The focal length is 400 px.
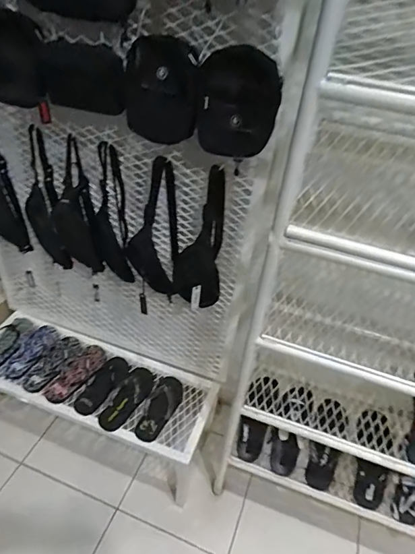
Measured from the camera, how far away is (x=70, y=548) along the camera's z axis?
4.056ft

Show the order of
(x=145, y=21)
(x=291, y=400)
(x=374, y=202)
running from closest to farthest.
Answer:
(x=374, y=202), (x=145, y=21), (x=291, y=400)

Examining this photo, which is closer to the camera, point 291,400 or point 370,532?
point 291,400

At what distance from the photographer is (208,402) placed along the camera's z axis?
4.558 ft

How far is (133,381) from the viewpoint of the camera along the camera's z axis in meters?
1.36

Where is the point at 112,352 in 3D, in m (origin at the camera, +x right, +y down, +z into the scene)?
(-0.359, 0.283, 1.491)

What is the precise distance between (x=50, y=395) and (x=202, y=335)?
0.54 meters

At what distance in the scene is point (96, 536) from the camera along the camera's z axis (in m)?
1.26

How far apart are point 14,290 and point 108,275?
46.8 cm

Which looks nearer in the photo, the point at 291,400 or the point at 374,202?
the point at 374,202

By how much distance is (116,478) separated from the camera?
1.43 metres

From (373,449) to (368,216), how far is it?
0.65m

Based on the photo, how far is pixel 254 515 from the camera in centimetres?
141.5

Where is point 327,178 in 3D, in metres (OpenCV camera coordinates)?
(0.248, -0.203, 0.818)

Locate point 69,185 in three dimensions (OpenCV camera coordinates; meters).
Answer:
(-0.410, -0.272, 1.178)

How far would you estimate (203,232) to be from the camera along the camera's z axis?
1.07m

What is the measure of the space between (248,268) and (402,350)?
446 millimetres

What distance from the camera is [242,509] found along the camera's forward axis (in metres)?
1.40

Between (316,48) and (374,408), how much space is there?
897 millimetres

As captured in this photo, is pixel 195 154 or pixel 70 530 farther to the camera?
pixel 70 530

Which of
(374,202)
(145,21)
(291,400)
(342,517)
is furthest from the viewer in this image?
(342,517)

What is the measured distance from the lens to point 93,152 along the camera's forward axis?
108.3cm

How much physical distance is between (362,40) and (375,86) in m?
0.10
